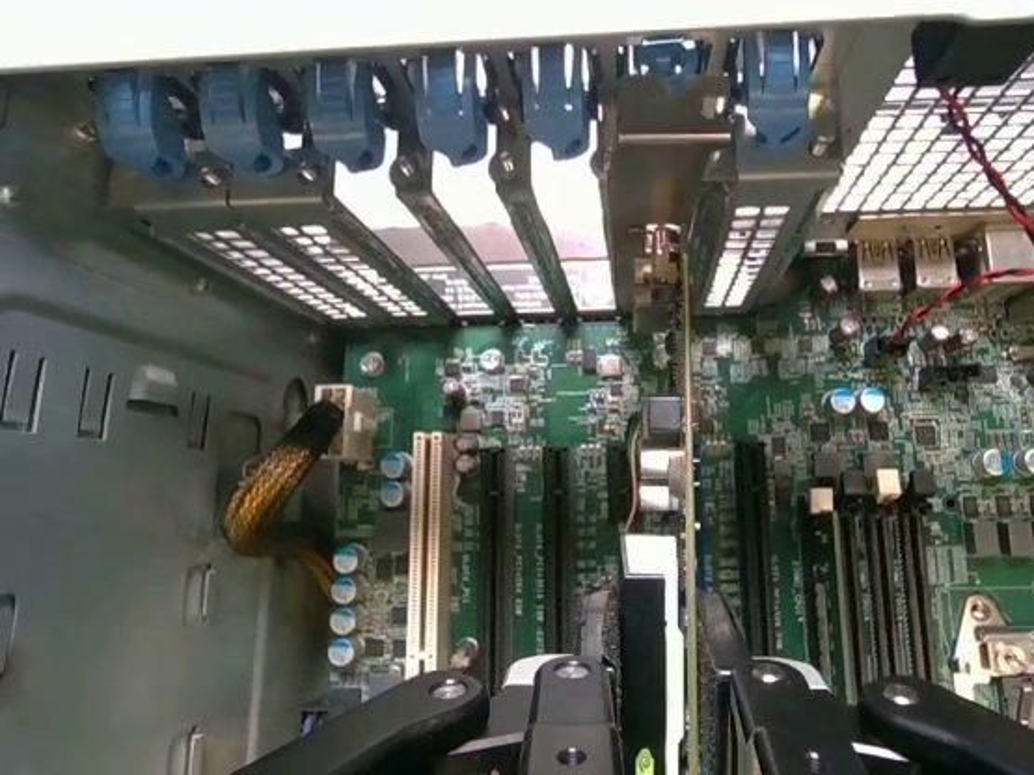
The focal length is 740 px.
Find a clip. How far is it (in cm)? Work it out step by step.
Location: (449, 105)
Opposite edges: (416, 113), (480, 102)
Size in pixels = sqrt((480 - 416)^2 + (113 - 102)^2) = 65 px
True size ≈ 1.2 cm
Depth = focal length * true size / size in pixels = 740 * 1.2 / 65 = 13.7 cm
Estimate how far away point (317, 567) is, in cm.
23.2
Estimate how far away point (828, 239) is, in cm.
22.5
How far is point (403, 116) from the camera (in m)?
0.14
